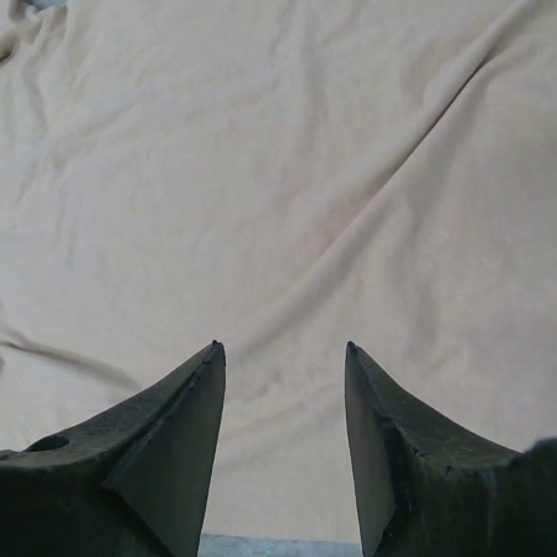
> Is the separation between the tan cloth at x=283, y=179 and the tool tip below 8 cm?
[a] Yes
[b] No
[b]
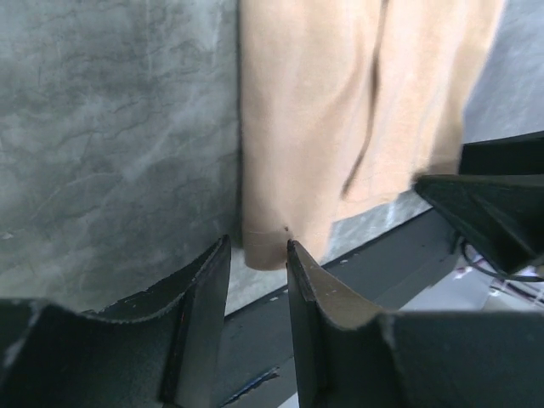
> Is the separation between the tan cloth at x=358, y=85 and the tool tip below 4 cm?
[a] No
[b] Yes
[a]
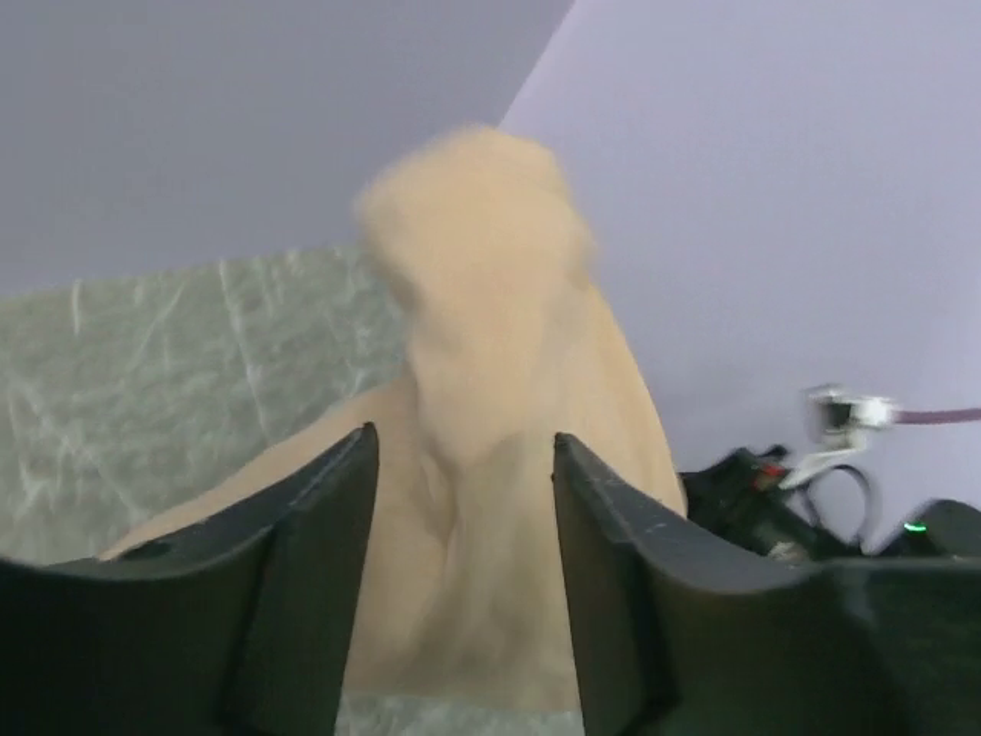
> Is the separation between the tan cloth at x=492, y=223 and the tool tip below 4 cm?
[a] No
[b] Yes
[a]
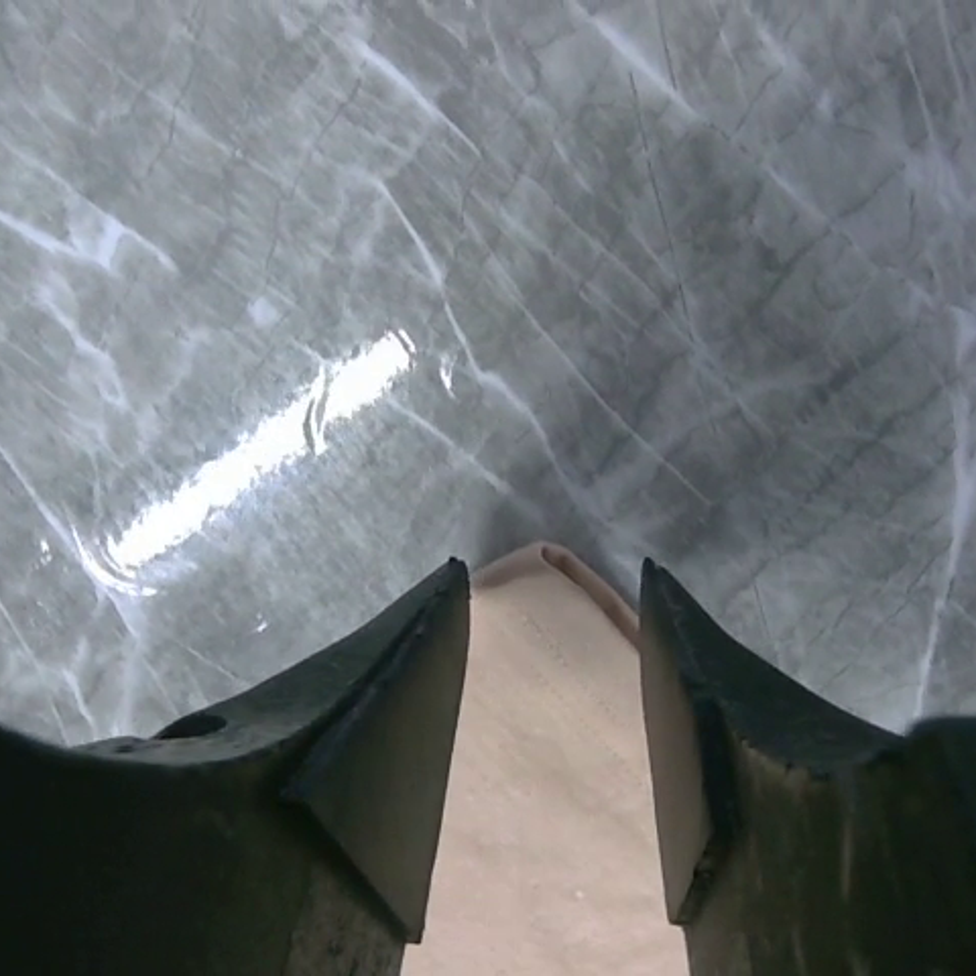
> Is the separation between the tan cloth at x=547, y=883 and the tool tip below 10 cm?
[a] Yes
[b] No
[a]
